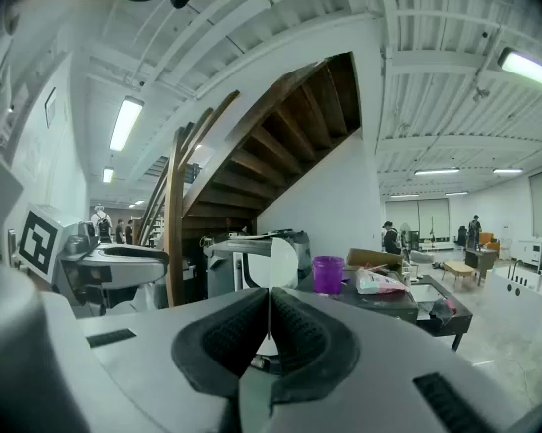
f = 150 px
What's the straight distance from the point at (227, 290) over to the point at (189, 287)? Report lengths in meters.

My estimate is 1.24 m.

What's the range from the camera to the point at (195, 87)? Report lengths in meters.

Estimated at 1.16 m.

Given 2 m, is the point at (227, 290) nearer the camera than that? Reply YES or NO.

YES

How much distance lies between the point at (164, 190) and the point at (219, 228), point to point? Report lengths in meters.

Roughly 0.98 m.

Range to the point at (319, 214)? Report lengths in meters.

It's about 2.13 m away.

